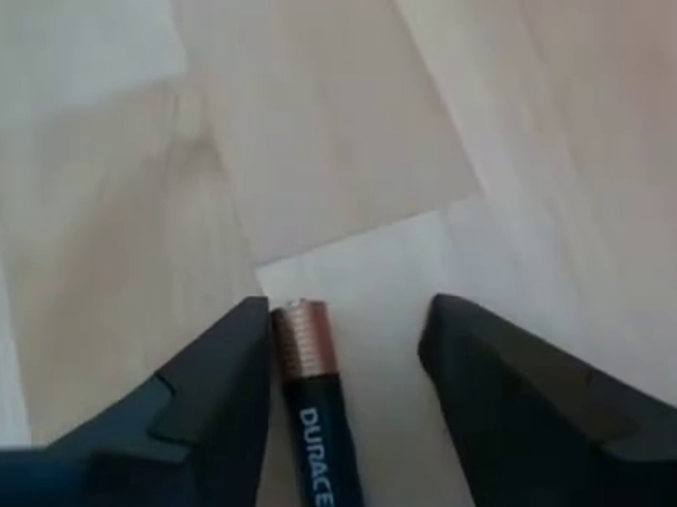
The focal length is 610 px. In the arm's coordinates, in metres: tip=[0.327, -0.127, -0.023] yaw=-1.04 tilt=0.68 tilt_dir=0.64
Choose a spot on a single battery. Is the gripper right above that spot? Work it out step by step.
Single battery: at (311, 424)
Going straight down, the gripper lands at: (354, 331)
Error right in the image ≈ -0.007 m
Error up in the image ≈ -0.016 m
Image right, in the arm's axes = (cos(yaw), sin(yaw)) = (cos(-1.04), sin(-1.04)) = (0.506, -0.862)
Image up, in the arm's axes = (-sin(yaw), cos(yaw)) = (0.862, 0.506)
Move = error right × image right + error up × image up = -0.007 × (0.506, -0.862) + (-0.016) × (0.862, 0.506) = (-0.017, -0.002) m
Goal = tip + move = (0.327, -0.127) + (-0.017, -0.002) = (0.310, -0.129) m
Distance to move = √((-0.017)² + (-0.002)²) = 0.017 m
Lined up (within 0.02 m)? 0.017 < 0.02, so yes
